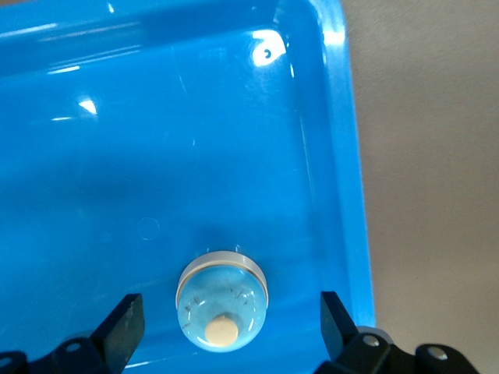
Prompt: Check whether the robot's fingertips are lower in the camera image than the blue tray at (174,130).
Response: yes

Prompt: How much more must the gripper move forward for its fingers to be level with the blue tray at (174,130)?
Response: 3.6 cm

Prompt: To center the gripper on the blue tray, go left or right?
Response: left

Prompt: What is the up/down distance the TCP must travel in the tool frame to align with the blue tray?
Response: up by 9.2 cm

